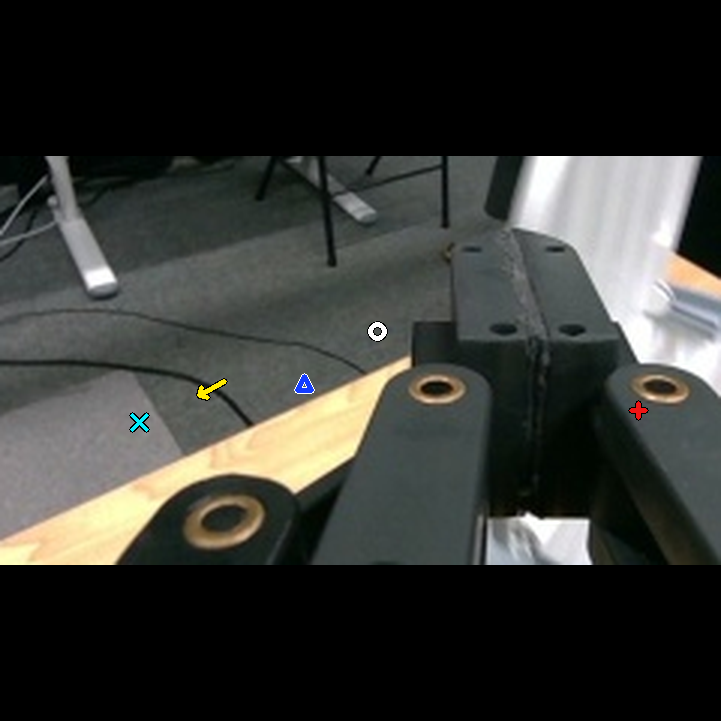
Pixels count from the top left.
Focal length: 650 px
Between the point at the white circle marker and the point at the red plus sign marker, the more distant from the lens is the point at the white circle marker.
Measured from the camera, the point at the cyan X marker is 144cm away.
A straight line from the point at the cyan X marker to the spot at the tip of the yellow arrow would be 13cm long.
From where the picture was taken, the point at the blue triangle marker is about 153cm away.
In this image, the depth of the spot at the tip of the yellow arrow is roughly 150cm.
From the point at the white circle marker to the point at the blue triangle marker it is 25cm.
